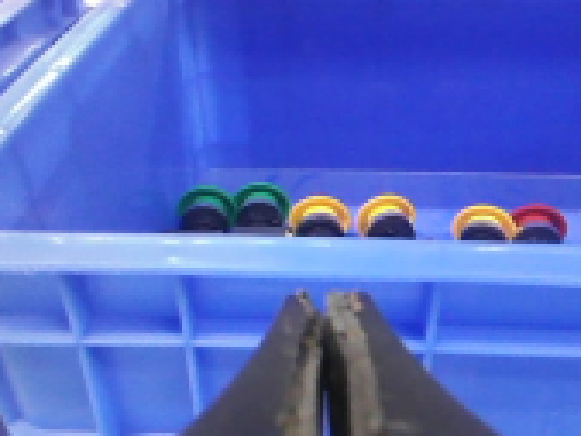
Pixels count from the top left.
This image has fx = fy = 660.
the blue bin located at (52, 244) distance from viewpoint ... 17.4 centimeters
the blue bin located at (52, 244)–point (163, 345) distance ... 4.1 centimeters
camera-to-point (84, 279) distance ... 17.8 centimeters
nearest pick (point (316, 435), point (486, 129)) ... Point (316, 435)
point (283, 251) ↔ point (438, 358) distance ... 5.7 centimeters
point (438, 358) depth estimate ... 19.0 centimeters
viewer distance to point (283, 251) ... 17.1 centimeters
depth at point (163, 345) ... 18.8 centimeters
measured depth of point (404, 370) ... 8.7 centimeters
